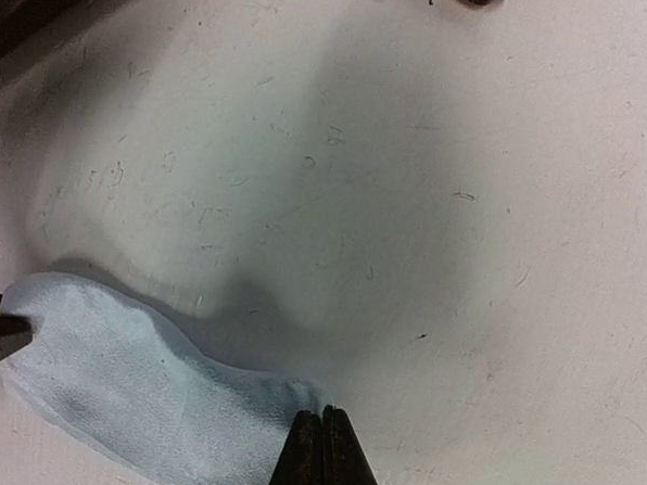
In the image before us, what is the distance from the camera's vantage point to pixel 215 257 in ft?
0.362

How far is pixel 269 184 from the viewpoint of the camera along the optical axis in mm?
110

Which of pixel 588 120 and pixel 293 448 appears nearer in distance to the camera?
pixel 293 448

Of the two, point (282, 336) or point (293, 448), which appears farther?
point (282, 336)

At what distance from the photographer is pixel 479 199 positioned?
107 millimetres

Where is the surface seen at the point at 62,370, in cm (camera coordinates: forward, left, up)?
(10.9, 9.6, -4.7)

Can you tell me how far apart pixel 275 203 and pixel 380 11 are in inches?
2.93

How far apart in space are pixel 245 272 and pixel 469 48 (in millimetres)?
103

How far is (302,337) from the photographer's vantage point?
109 millimetres

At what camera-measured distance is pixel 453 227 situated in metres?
0.107

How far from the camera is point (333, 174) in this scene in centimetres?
10.9

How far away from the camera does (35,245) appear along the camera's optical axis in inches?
4.49

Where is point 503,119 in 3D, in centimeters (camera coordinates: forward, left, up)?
(10.7, -5.8, 3.9)

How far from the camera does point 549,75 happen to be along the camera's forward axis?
4.16 inches

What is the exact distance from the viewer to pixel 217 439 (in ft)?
0.348

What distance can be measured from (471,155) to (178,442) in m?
0.133

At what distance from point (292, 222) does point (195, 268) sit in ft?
0.109

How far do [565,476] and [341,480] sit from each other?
109 millimetres

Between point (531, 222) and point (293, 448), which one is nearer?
point (293, 448)

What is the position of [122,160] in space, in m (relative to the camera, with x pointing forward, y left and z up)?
(0.112, 0.068, 0.028)

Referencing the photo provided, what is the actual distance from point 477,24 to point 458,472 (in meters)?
0.155
